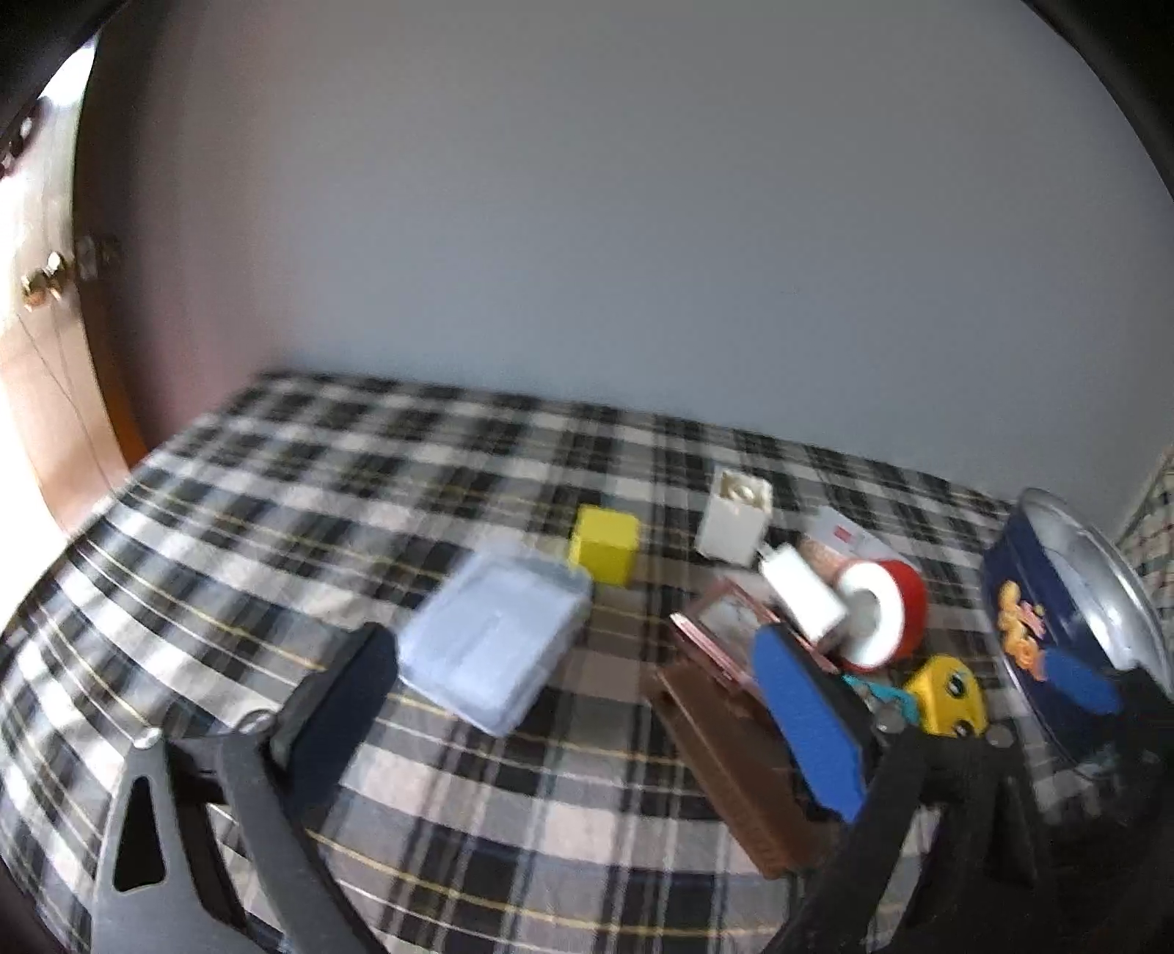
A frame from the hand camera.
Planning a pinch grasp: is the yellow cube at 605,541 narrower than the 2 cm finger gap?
no
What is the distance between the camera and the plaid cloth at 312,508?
24.4 cm
